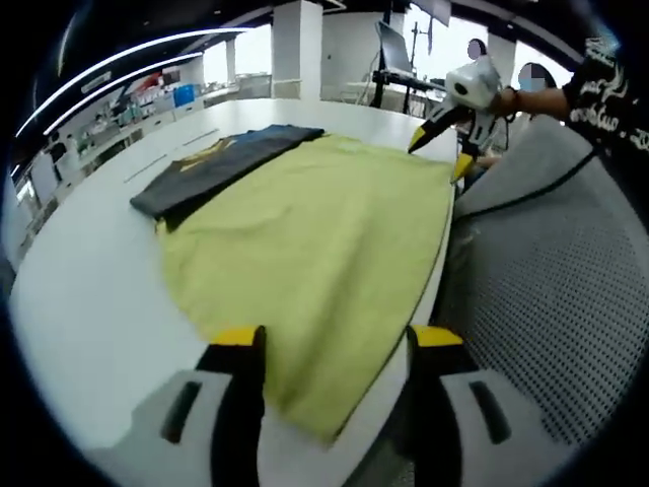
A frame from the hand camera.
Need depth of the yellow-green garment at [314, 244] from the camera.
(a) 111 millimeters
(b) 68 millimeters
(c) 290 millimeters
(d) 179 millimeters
(d)
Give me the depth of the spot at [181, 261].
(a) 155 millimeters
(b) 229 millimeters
(a)
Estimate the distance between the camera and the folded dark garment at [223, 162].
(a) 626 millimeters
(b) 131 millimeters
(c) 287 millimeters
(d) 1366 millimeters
(c)
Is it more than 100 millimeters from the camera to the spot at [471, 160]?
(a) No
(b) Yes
(b)
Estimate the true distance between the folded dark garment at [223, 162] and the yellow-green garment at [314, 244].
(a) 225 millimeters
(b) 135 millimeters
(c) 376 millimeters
(a)
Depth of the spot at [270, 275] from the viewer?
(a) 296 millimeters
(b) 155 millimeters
(b)
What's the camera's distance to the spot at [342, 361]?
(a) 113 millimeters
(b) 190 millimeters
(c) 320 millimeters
(a)
